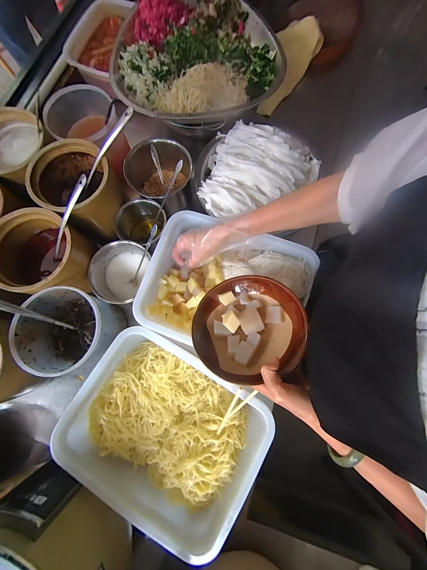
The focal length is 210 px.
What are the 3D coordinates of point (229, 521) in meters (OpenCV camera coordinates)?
(0.026, 0.386, 0.349)

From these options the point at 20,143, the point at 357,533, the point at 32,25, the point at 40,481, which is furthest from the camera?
the point at 32,25

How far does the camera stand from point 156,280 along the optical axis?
18.36 inches

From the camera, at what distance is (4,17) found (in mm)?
962

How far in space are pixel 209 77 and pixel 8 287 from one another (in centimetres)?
57.4

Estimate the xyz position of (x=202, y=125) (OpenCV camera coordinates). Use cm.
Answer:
(-2.7, -37.8, 50.6)

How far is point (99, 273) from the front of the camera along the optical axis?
1.618 ft

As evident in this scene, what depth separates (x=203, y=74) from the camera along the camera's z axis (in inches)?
18.06

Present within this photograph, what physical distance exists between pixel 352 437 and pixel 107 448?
0.424 meters

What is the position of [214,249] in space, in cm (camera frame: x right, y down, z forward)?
(0.3, -7.2, 43.0)

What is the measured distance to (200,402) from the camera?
43.9 centimetres

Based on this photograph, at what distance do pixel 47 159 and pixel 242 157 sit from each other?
1.312ft

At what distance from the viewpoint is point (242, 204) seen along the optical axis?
1.487 ft

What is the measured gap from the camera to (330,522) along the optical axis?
0.637 meters

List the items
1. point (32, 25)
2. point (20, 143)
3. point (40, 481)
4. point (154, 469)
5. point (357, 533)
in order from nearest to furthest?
point (40, 481) < point (154, 469) < point (20, 143) < point (357, 533) < point (32, 25)

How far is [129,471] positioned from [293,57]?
3.961 feet

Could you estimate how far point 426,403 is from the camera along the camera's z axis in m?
0.152

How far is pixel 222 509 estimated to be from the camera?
14.78 inches

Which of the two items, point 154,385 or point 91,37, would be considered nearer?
point 154,385

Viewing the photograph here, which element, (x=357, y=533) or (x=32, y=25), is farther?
(x=32, y=25)

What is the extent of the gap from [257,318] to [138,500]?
0.382 metres

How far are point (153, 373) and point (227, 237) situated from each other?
305 millimetres

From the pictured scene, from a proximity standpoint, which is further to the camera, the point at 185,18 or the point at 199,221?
the point at 185,18
